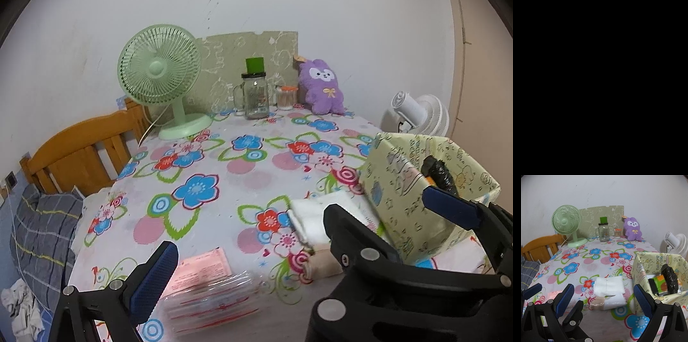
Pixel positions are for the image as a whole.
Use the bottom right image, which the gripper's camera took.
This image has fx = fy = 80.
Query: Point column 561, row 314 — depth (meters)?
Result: 0.062 m
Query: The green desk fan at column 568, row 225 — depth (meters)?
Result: 0.444 m
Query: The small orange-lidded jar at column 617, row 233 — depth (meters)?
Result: 0.616 m
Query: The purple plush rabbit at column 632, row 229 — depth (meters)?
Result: 0.549 m
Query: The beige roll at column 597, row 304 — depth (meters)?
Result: 0.175 m
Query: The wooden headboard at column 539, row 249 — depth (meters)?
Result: 0.727 m
